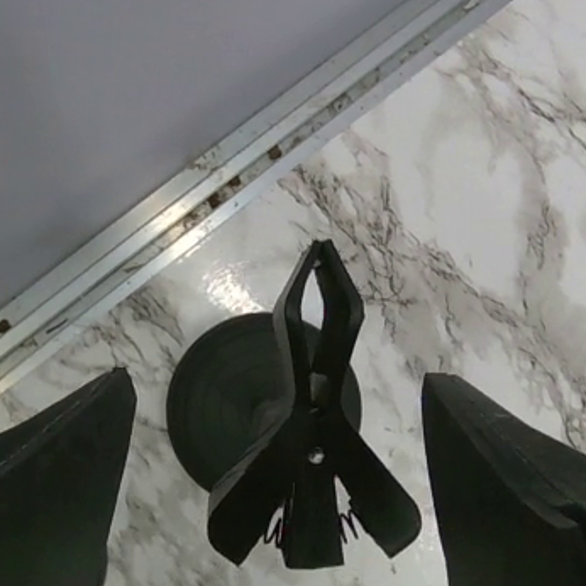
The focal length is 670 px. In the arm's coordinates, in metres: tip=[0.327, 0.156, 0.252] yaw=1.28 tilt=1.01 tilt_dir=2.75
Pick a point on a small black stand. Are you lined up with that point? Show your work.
Small black stand: at (281, 434)
Where the gripper would land if it went straight down: (279, 391)
Gap right in the picture ≈ 0.000 m
Gap up in the picture ≈ -0.010 m
Picture right, in the arm's axes = (cos(yaw), sin(yaw)) = (cos(1.28), sin(1.28)) = (0.287, 0.958)
Picture up, in the arm's axes = (-sin(yaw), cos(yaw)) = (-0.958, 0.287)
Move = gap right · picture right + gap up · picture up = 0.000 · (0.287, 0.958) + (-0.010) · (-0.958, 0.287) = (0.010, -0.003) m
New position = tip + move = (0.327, 0.156) + (0.010, -0.003) = (0.337, 0.153) m
Distance to move = √(0.010² + (-0.003)²) = 0.010 m
Lined up (within 0.02 m)? 0.010 < 0.02, so yes
